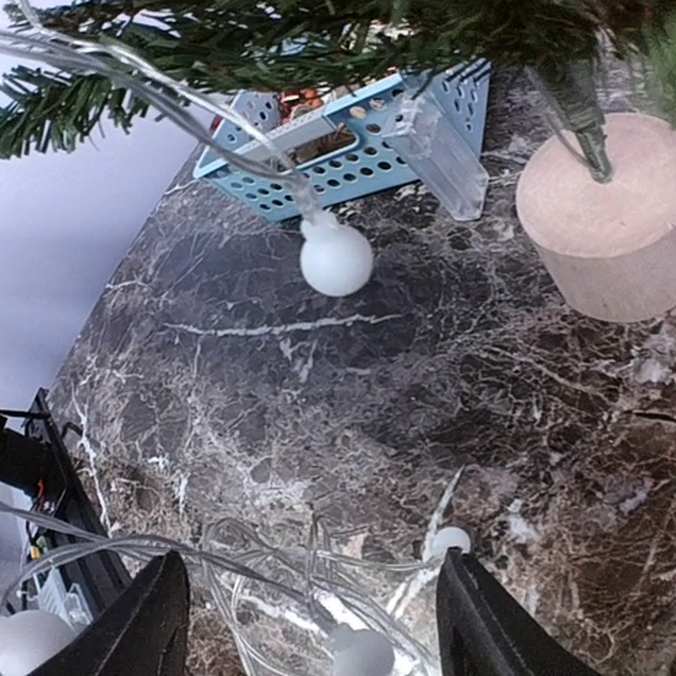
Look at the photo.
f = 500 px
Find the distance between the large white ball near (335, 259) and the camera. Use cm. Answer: Close to 9.9 cm.
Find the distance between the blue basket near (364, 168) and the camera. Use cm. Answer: Close to 31.4 cm.
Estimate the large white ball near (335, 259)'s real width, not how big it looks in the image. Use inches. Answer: I'd estimate 0.6 in.
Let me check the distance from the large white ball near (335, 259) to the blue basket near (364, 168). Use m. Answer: ~0.235 m
